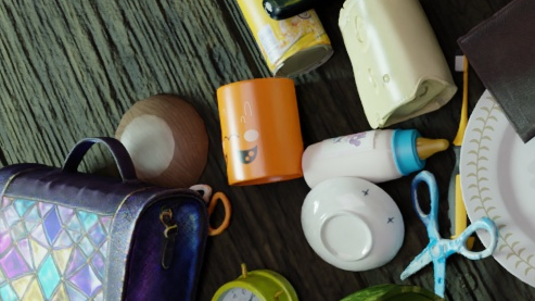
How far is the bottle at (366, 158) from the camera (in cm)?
96.2
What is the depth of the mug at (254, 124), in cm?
100.7
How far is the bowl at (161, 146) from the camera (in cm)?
106.7
